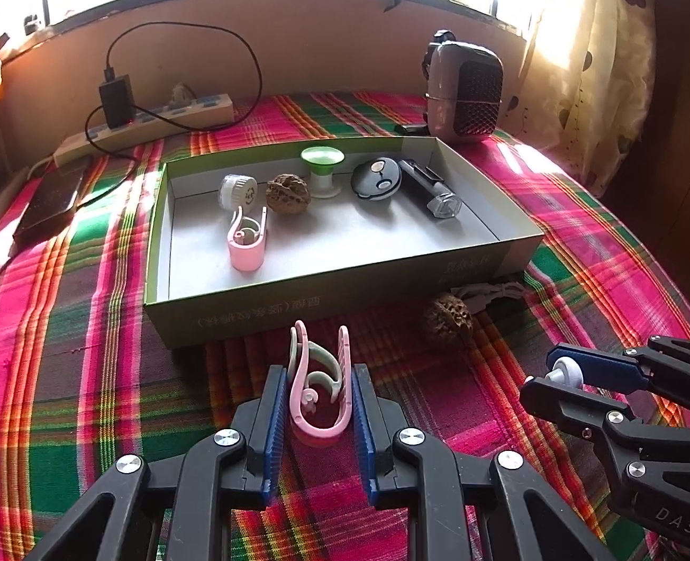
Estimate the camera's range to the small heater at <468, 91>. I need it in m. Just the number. 0.312
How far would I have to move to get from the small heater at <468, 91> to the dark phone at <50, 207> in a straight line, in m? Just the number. 0.455
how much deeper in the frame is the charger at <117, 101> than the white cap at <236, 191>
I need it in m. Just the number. 0.088
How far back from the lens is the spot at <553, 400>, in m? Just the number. 0.112
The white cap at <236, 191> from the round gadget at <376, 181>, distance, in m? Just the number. 0.105
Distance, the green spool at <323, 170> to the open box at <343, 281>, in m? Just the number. 0.118
